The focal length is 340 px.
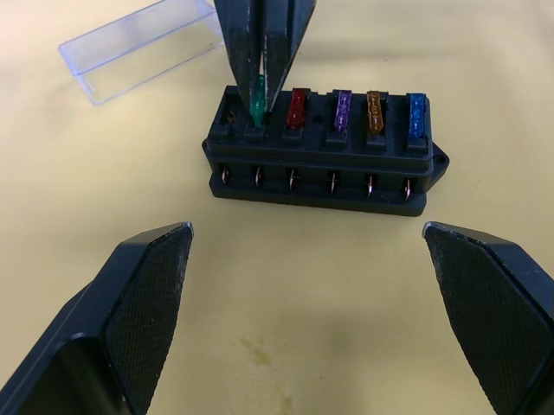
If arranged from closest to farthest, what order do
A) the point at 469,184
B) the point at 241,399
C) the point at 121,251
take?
the point at 121,251 → the point at 241,399 → the point at 469,184

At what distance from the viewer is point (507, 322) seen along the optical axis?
6.6 centimetres

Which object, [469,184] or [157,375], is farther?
[469,184]

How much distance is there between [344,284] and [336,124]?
0.207 ft

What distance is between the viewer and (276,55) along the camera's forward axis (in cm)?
11.0

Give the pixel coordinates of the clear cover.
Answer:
(139, 48)

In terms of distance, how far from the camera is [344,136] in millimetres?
132

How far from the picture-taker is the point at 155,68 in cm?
21.3

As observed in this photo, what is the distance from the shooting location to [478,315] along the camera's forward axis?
7.6 cm

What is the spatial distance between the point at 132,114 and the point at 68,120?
1.51 inches

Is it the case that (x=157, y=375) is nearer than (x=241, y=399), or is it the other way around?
(x=157, y=375)

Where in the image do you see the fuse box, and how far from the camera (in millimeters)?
[325, 159], 135 millimeters

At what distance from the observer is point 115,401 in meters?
0.060

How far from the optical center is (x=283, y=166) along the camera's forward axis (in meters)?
0.140

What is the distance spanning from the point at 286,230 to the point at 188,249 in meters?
0.058

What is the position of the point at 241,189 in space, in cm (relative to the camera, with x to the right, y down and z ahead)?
(-1.6, -0.7, 15.0)

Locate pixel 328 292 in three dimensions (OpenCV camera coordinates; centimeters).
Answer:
(2.0, 3.4, 13.1)

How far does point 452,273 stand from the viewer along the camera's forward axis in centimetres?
8.7
